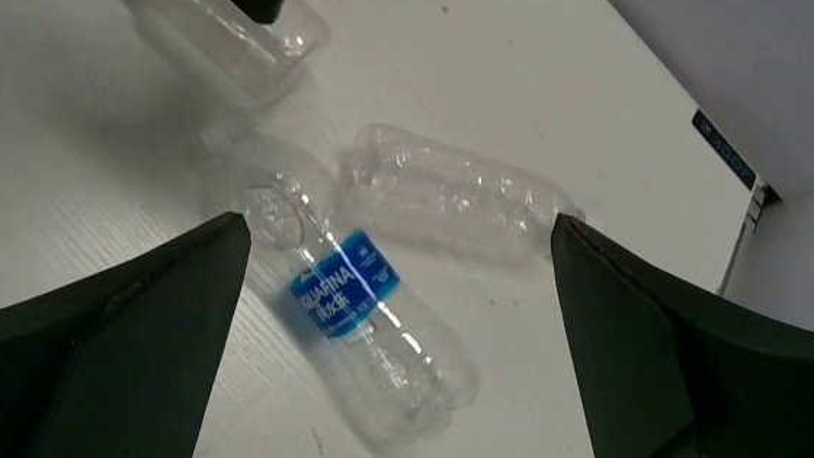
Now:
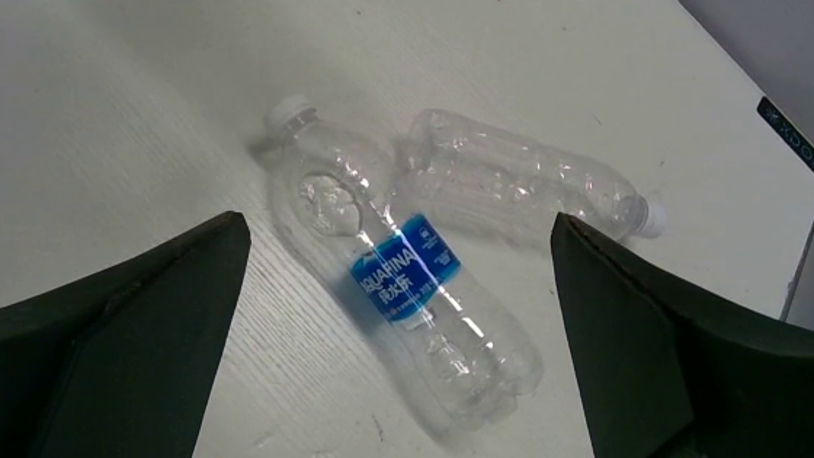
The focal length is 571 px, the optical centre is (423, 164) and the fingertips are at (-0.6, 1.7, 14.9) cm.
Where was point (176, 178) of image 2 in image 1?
[109, 190]
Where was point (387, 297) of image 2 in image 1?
[324, 315]
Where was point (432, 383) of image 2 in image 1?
[370, 397]
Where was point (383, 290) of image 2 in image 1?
[320, 307]
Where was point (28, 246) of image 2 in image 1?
out of view
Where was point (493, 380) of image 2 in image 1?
[431, 393]
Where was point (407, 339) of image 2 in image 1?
[346, 354]
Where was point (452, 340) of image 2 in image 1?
[393, 353]
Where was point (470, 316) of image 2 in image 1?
[409, 331]
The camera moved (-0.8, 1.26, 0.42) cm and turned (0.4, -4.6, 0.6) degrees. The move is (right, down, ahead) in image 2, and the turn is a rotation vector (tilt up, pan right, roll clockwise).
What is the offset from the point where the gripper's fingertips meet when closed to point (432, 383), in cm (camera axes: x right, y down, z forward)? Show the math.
Same point in image 1: (370, 397)
Lens distortion: small
Corrected for the turn = (370, 397) rotated by (-0.4, 4.6, -0.6) degrees = (418, 401)
Parallax in y = 401 - 383 = 18 px
Pixels from centre = 401 - 164 = 237 px
Depth = (focal length * move down - pixels from centre * move ahead) / parallax = (571 * 1.26 - 237 * 0.42) / 18 = (719.46 - 99.54) / 18 = 619.92 / 18 = 34.4 cm
Right of the camera = (x - centre x) * depth / focal length = (432 - 423) * 34.4 / 571 = 0.5 cm
Down from the camera = (y - centre y) * depth / focal length = (383 - 164) * 34.4 / 571 = 13.2 cm
From the fingertips = (right, down, depth) - fingertips = (0.5, 13.2, 34.4) - (-0.6, 1.7, 14.9) = (1.1, 11.5, 19.5) cm
Between the fingers? no
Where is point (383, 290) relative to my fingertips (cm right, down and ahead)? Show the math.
Same point in image 1: (320, 307)
Lens distortion: small
Corrected for the turn = (320, 307) rotated by (-0.4, 4.6, -0.6) degrees = (368, 310)
Parallax in y = 310 - 290 = 20 px
Pixels from centre = 310 - 164 = 146 px
Depth = (focal length * move down - pixels from centre * move ahead) / parallax = (571 * 1.26 - 146 * 0.42) / 20 = (719.46 - 61.32) / 20 = 658.14 / 20 = 32.9 cm
Right of the camera = (x - centre x) * depth / focal length = (383 - 423) * 32.9 / 571 = -2.3 cm
Down from the camera = (y - centre y) * depth / focal length = (290 - 164) * 32.9 / 571 = 7.3 cm
From the fingertips = (right, down, depth) - fingertips = (-2.3, 7.3, 32.9) - (-0.6, 1.7, 14.9) = (-1.7, 5.6, 18.0) cm
Between the fingers? no
